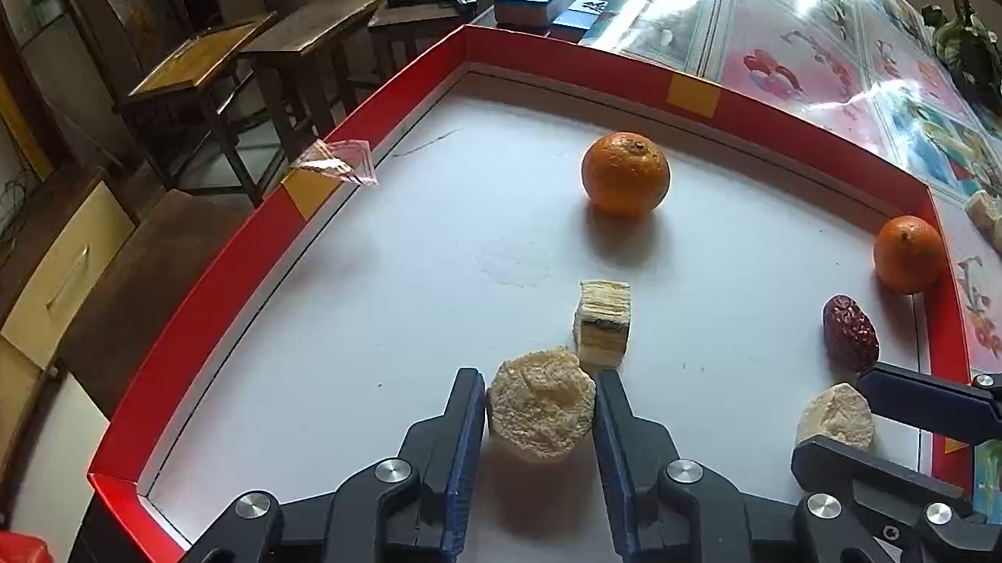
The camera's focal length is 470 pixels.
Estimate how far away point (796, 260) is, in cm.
17.3
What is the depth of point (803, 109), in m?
0.26
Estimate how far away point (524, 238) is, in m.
0.17
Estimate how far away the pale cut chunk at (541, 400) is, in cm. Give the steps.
Actual size ≈ 2.8 cm
Edges: (541, 351), (541, 462)
Size in the image = 462 − 351 = 111 px
Depth = focal length × actual size / size in the image = 470 × 2.8 / 111 = 11.9 cm
